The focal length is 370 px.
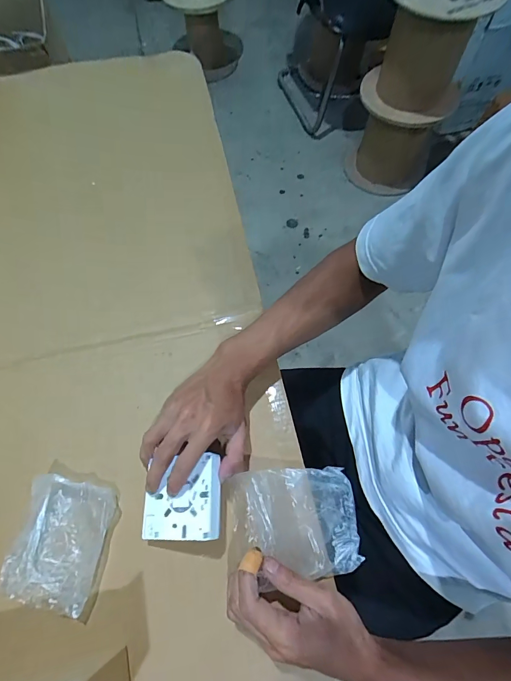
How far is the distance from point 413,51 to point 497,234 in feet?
4.454

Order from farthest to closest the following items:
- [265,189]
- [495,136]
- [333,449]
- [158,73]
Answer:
1. [265,189]
2. [158,73]
3. [333,449]
4. [495,136]

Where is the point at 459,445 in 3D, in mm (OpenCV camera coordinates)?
(198, 104, 349)

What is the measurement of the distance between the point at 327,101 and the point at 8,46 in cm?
122.2

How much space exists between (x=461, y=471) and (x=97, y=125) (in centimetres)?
96.7

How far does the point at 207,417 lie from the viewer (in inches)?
14.52

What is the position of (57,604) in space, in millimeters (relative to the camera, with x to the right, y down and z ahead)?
(-209, 279, 352)

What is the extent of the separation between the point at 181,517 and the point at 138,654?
14.3cm

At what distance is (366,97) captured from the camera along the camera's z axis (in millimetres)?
1520

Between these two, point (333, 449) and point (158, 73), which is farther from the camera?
point (158, 73)

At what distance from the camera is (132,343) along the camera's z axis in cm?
50.0

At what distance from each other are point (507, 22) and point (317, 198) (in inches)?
33.08

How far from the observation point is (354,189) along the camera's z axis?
170.7cm

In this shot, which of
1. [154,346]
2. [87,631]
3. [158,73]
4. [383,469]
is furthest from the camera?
[158,73]

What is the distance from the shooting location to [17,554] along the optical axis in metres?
0.371

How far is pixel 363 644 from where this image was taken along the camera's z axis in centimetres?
28.7

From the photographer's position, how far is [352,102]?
1855 mm

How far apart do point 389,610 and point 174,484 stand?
0.314m

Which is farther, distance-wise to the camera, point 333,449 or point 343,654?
point 333,449

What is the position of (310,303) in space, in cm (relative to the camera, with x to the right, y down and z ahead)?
(6.5, -4.0, 44.5)

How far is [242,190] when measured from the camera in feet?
5.674

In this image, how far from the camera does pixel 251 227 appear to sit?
158.8 centimetres
